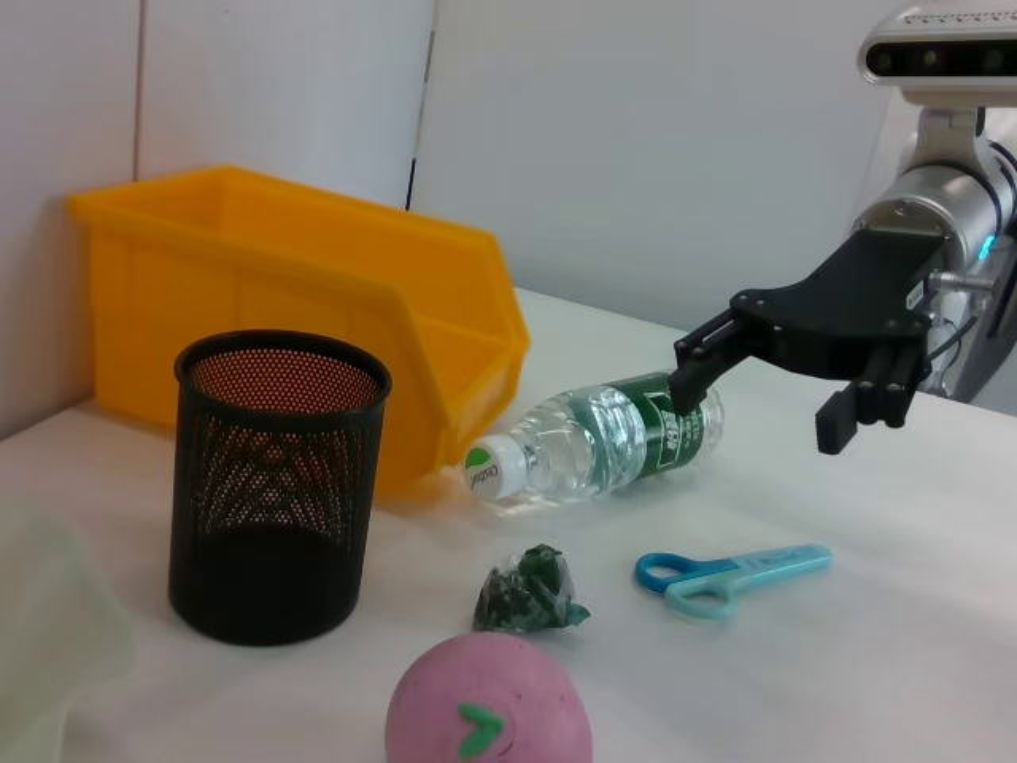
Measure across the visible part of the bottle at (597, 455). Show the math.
Actual size ~ 5.8 cm
Endpoints: (582, 389), (606, 493)
Apparent size = sqrt((606 - 582)**2 + (493 - 389)**2) = 107 px
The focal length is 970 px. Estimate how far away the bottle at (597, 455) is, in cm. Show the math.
Depth = focal length * actual size / apparent size = 970 * 5.8 / 107 = 52.6 cm
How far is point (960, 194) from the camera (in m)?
0.47
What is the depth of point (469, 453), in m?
0.49
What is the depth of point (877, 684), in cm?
43.2
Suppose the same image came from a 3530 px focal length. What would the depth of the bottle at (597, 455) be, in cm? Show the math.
Depth = focal length * actual size / apparent size = 3530 * 5.8 / 107 = 191.3 cm
